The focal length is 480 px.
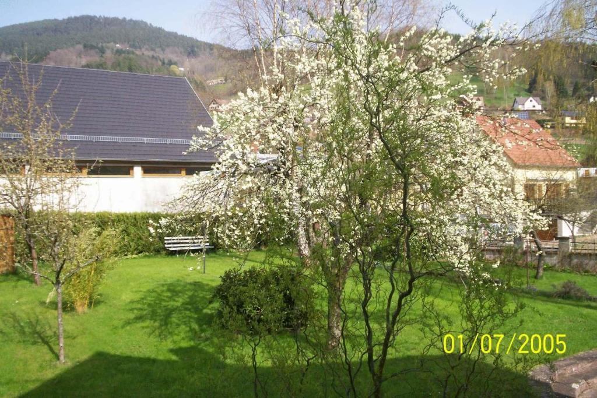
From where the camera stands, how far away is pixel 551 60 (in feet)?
24.0

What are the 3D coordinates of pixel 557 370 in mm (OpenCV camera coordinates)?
(3206, 2132, 5965)

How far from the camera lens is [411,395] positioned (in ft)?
18.8

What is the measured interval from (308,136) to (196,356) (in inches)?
144

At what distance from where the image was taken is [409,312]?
8.38 m

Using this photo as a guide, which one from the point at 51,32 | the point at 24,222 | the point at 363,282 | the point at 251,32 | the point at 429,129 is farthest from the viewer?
the point at 51,32

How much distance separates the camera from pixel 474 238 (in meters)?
5.79

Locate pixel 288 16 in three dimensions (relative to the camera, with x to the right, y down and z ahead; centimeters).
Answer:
(-15, -287, 755)

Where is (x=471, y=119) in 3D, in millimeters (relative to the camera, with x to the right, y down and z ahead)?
(2628, -1201, 7289)

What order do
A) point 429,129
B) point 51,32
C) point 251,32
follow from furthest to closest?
point 51,32 → point 251,32 → point 429,129

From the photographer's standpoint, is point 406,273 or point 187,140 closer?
point 406,273

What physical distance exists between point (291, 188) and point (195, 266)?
7.13m

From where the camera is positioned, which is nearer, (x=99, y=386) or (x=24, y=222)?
(x=99, y=386)

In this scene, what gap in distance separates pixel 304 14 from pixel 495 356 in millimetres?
8815

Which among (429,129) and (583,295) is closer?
(429,129)

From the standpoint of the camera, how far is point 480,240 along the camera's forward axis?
5.85 metres

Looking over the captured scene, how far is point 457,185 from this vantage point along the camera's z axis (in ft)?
13.9

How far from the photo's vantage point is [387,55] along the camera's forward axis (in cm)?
507

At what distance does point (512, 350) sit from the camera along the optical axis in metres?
7.06

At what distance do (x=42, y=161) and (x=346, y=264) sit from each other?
8531 millimetres

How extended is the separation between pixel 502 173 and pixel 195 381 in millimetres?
6215

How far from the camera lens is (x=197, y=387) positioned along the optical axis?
611 centimetres

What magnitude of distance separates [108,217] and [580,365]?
1365 centimetres
